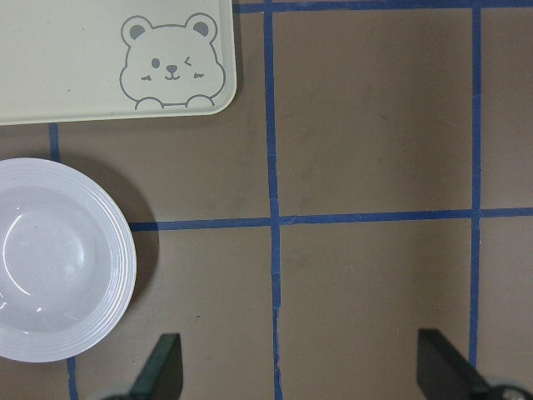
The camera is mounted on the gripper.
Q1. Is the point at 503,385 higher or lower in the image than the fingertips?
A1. lower

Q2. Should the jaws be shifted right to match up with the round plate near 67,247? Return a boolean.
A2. false

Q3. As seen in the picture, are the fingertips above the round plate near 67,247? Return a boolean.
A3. false

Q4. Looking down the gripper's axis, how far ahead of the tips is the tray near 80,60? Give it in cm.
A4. ~28.9 centimeters

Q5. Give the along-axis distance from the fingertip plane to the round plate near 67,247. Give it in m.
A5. ~0.284 meters

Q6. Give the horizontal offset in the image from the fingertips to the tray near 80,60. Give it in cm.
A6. left by 22.1 centimeters

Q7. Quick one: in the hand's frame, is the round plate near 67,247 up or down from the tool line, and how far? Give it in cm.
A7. down by 2.9 centimeters

